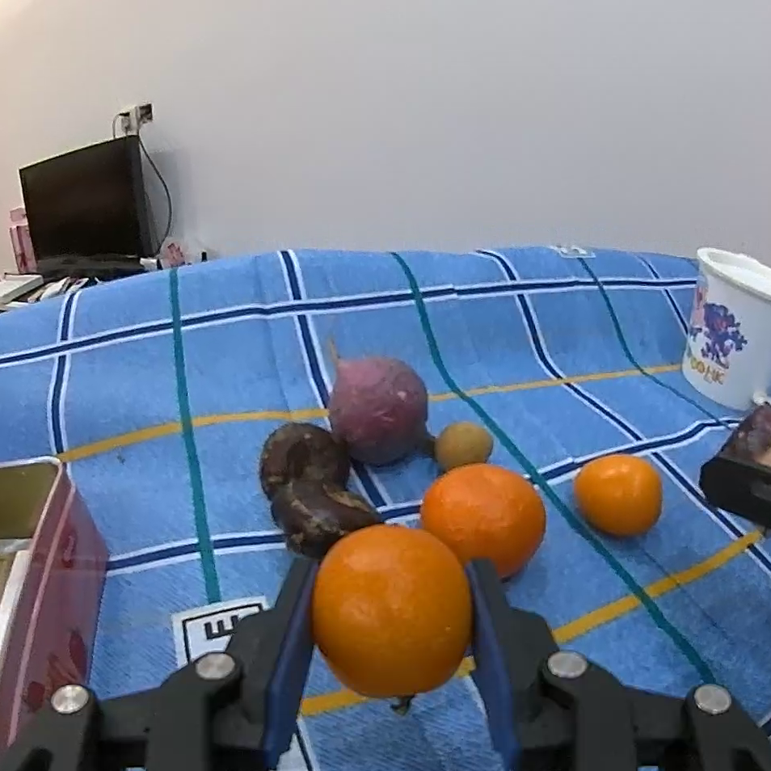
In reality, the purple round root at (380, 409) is 1.8 in wide.
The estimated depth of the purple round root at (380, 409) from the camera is 8.3 in.
